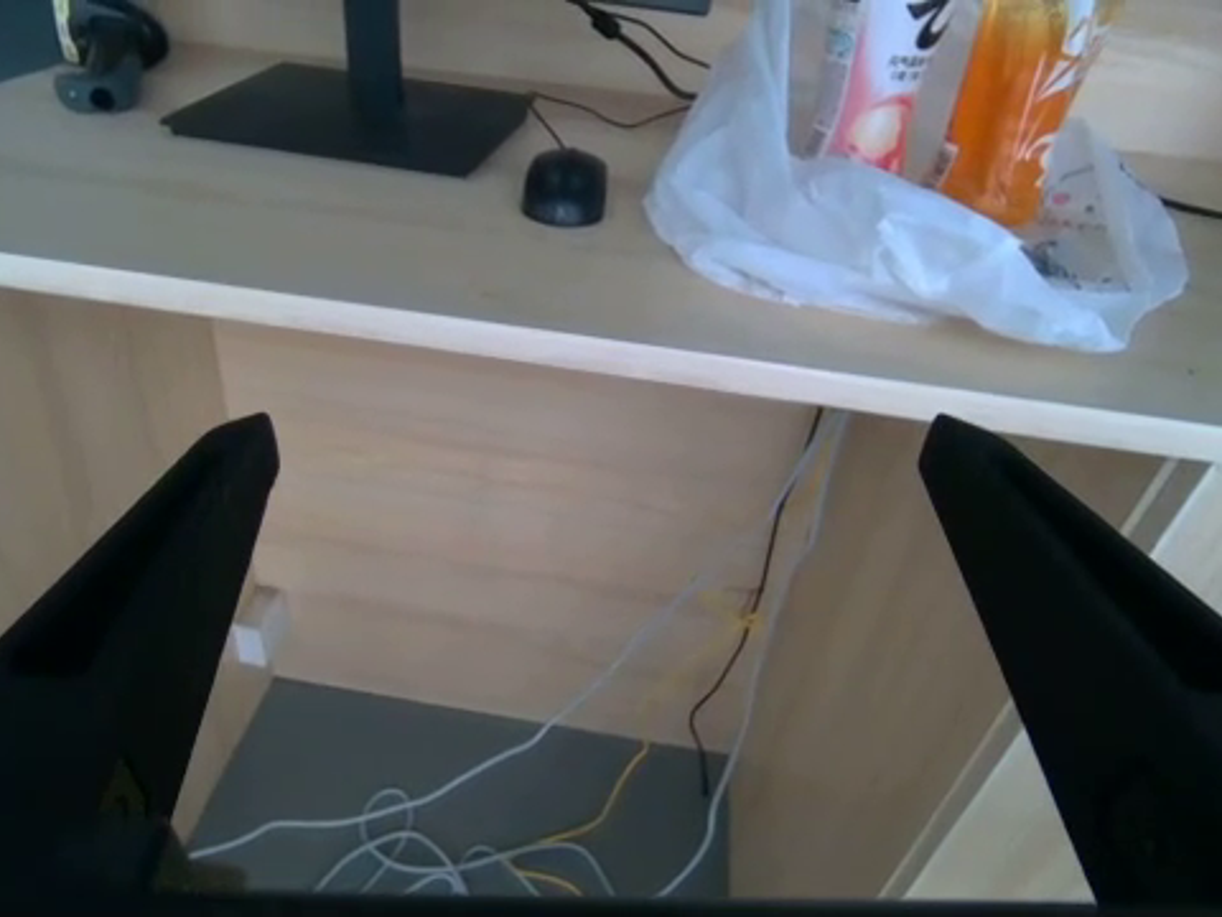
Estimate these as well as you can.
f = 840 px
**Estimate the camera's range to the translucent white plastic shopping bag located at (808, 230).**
42.7cm.

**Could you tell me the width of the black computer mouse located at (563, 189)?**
5.1cm.

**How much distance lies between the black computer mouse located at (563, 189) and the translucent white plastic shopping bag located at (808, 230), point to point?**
15.8cm.

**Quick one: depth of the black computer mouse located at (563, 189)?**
51.2cm.

